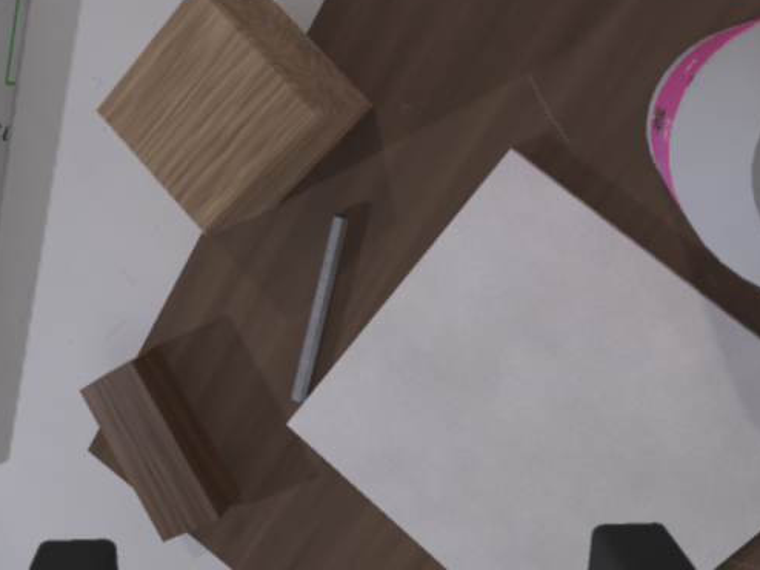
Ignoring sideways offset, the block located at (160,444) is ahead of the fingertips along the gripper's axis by 11.8 cm.
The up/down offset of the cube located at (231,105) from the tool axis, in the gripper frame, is 5.3 cm up.
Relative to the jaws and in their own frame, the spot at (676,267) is 8.7 cm right, 1.3 cm up and 8.3 cm forward.
